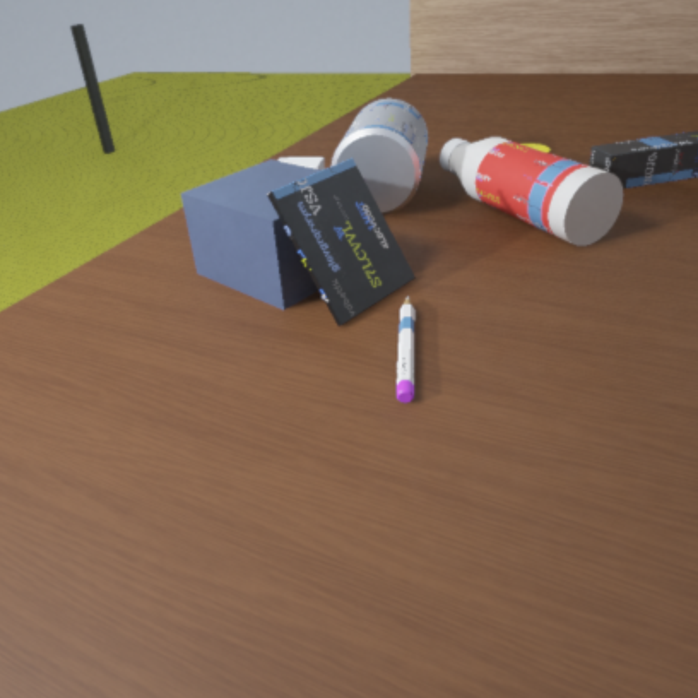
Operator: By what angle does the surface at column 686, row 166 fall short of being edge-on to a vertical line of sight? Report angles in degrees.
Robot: 0
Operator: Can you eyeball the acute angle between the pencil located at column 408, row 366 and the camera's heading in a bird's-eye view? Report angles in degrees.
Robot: 7
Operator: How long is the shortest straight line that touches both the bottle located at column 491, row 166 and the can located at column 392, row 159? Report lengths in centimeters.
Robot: 1.3
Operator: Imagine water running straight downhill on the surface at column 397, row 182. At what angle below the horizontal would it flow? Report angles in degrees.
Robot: 90
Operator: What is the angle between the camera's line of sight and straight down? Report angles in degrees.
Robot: 56
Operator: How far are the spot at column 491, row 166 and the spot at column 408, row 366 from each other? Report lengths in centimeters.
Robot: 23.6
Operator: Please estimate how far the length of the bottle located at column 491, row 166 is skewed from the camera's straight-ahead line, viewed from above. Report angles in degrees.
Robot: 25
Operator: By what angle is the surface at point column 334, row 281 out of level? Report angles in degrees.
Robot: 56
